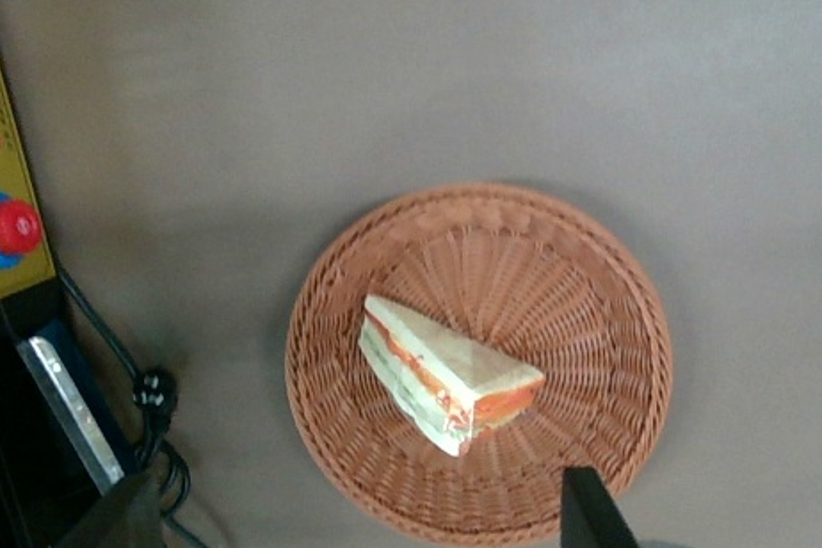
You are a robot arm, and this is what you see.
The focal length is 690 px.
### Which one is the better candidate to be covered up by placing the other over it, the basket near (588, 299) or the sandwich?
the sandwich

### Suppose the basket near (588, 299) and a cup placed at the exact middle of the image trade positions. Which way does the basket near (588, 299) travel, right or left?
left

### If a lid made to fit the sandwich were put over the basket near (588, 299), would it be too small?
yes

